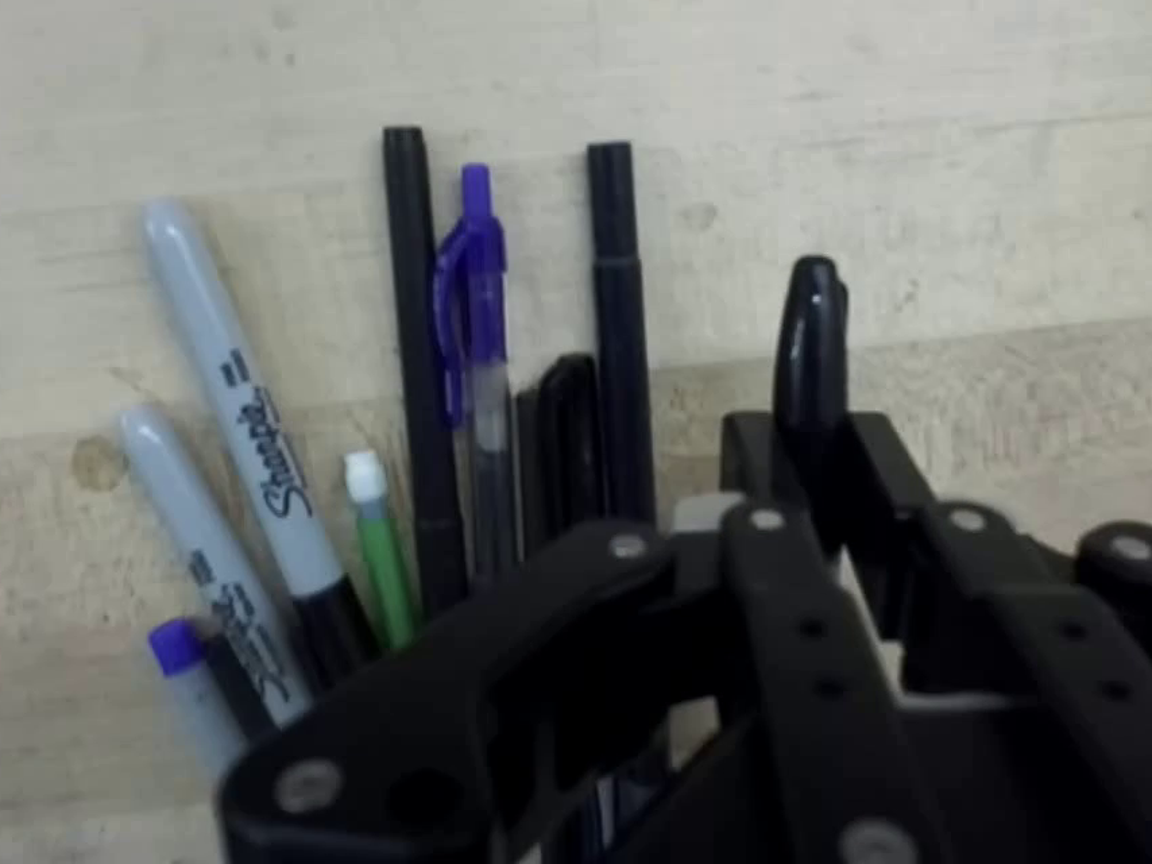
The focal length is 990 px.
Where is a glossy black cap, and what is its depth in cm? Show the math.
Position in the image: (810, 346)
Edge pixels: (810, 257), (810, 462)
Span in pixels = 462 - 257 = 205 px
Physical span ≈ 3.3 cm
Distance from the camera = focal length * physical span / span in pixels = 990 * 3.3 / 205 = 15.9 cm
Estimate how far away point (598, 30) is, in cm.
19.5
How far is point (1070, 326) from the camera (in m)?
0.212
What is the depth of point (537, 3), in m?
0.193
